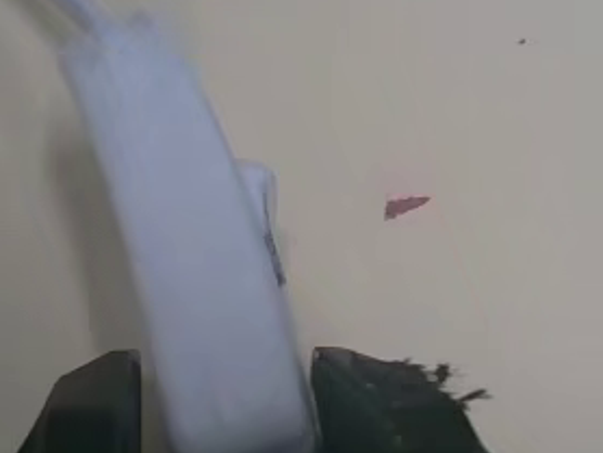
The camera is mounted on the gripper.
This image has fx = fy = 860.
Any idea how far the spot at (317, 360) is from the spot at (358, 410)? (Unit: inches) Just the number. 0.5
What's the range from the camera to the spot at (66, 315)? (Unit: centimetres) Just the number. 11.5
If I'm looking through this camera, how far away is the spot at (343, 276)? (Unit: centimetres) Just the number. 12.2
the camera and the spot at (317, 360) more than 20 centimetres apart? No.
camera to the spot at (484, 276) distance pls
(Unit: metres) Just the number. 0.125
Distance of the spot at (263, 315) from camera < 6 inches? Yes.
